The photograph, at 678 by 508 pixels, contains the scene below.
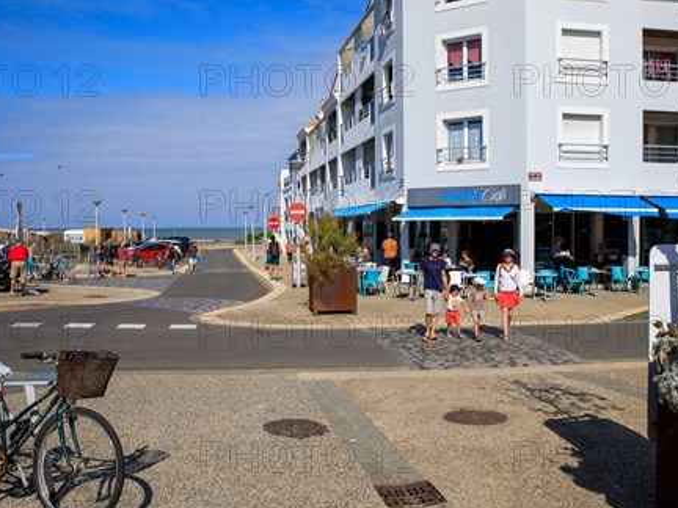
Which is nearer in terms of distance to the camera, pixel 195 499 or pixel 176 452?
pixel 195 499

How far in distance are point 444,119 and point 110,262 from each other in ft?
59.0

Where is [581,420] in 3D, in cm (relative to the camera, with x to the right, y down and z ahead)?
(238, 164, 717)

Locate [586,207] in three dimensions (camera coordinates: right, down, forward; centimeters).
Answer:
(793, -149, 2339)

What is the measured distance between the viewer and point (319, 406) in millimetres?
7791

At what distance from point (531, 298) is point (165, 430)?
15.8 meters

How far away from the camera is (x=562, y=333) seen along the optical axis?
14.3 m

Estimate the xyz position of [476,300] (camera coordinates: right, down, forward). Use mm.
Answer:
(2491, 839, 13266)

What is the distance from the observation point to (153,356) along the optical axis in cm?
1154

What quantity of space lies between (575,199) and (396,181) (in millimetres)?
6819

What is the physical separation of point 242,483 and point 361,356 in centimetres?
638

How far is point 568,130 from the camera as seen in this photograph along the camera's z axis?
81.1 ft

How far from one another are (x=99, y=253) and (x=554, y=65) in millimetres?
22118

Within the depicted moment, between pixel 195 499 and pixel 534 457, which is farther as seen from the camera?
pixel 534 457

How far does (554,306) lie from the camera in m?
18.8

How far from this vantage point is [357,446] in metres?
6.30

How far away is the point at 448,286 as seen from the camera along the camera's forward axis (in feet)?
44.6

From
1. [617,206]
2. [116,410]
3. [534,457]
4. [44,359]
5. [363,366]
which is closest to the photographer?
[44,359]

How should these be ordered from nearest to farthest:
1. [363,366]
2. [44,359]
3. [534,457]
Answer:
[44,359] → [534,457] → [363,366]

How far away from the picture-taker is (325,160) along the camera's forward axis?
47.4m

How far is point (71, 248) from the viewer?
49354 mm

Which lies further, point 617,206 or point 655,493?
point 617,206

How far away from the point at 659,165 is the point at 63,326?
67.1ft
